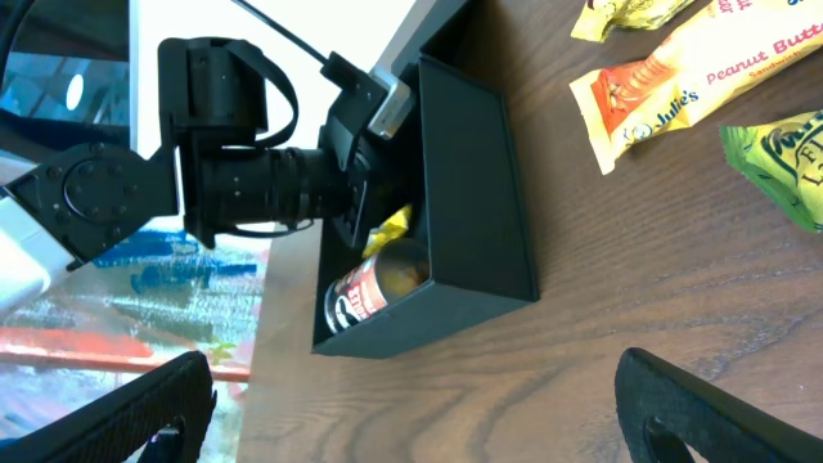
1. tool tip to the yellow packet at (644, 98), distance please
around 18.7 centimetres
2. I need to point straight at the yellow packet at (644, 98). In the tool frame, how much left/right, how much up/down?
right: 11.5 centimetres; up: 4.5 centimetres
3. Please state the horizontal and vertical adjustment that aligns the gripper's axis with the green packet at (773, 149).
right: 12.6 centimetres; up: 3.7 centimetres
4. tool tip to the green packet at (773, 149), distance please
around 14.8 centimetres
